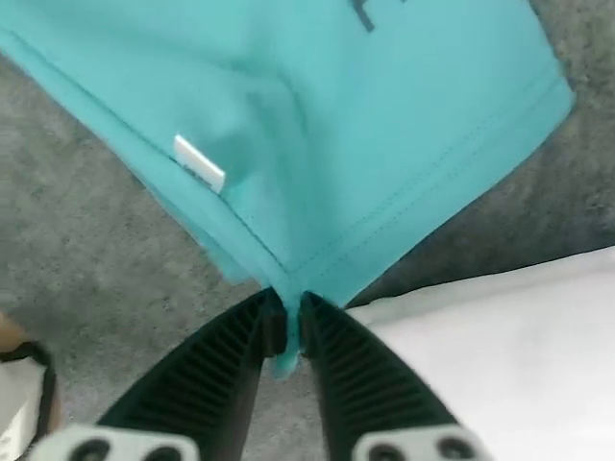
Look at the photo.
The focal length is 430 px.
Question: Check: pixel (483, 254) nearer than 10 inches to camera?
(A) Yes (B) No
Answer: A

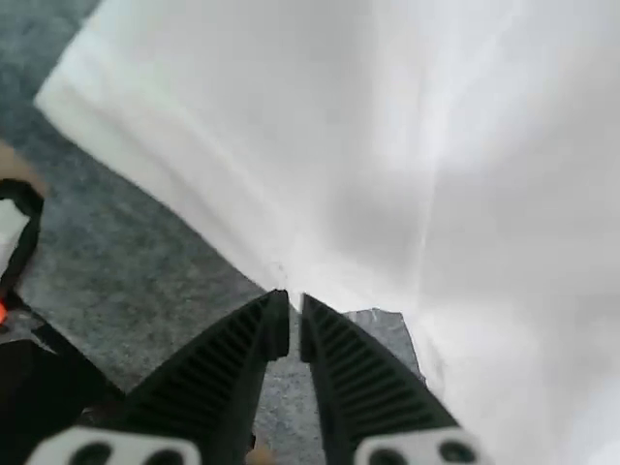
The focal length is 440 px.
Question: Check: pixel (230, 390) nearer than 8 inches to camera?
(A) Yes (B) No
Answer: A

